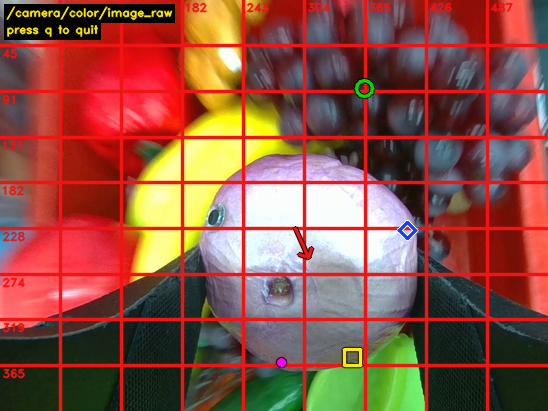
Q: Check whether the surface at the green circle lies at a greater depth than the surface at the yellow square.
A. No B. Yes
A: B
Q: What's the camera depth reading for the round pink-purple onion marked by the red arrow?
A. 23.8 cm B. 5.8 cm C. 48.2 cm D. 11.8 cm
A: D
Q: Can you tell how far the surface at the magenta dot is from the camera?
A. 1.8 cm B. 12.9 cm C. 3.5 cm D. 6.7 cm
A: B
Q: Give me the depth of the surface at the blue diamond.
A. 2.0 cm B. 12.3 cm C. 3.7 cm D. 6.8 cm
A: B
